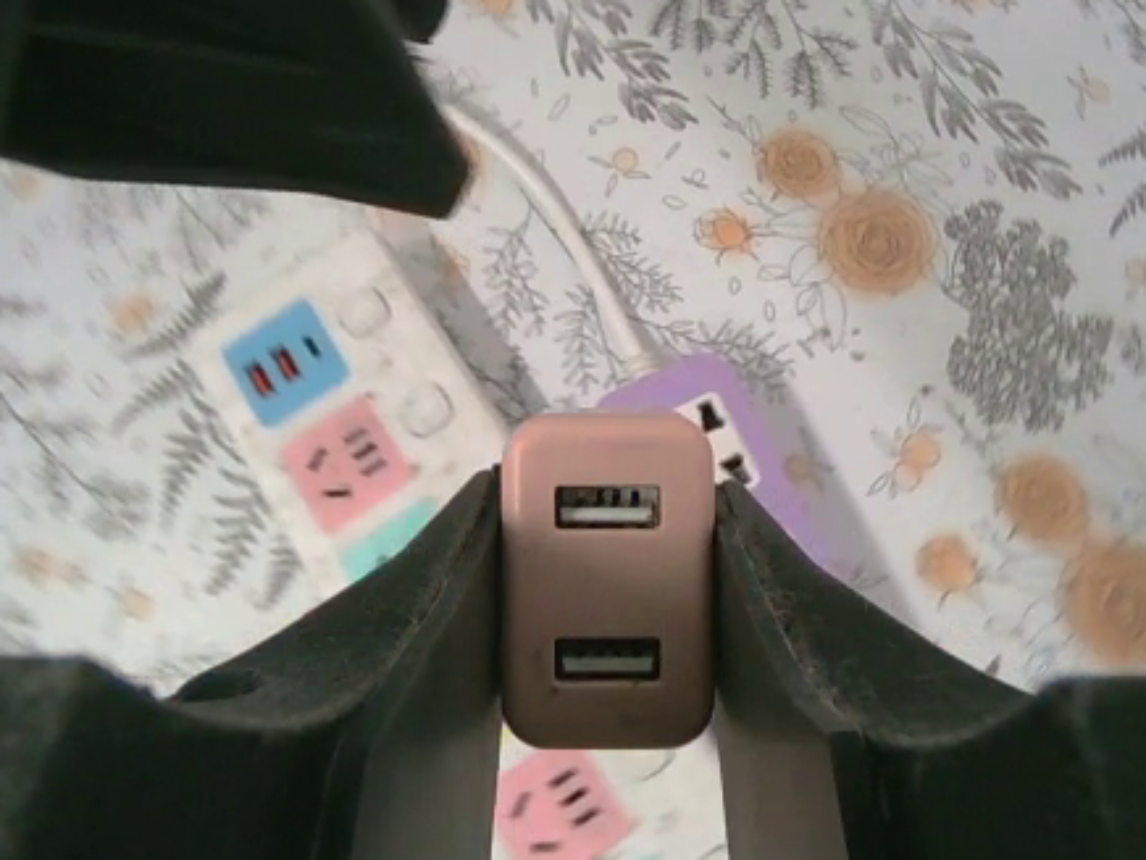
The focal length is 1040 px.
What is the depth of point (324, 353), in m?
0.347
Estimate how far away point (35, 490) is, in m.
0.373
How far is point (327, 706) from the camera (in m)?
0.068
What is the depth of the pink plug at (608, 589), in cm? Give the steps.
True span ≈ 3.9 cm
Edges: (608, 411), (608, 745)
Apparent span = 745 − 411 = 334 px
Distance = focal length × true span ÷ apparent span = 1040 × 3.9 ÷ 334 = 12.1 cm
